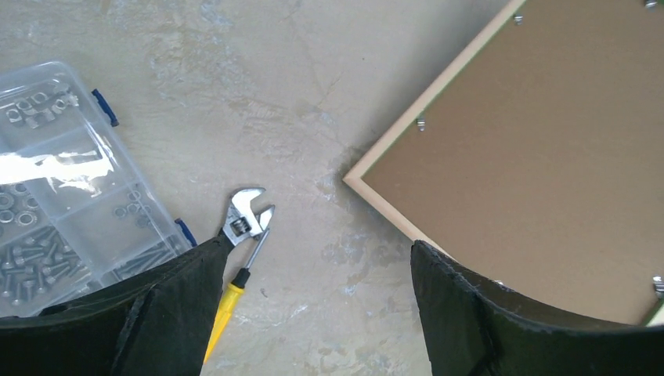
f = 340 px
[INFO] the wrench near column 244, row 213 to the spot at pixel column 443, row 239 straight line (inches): 9
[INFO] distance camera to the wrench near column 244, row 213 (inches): 13
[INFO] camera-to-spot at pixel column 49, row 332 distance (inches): 2
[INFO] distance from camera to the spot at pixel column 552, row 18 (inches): 16
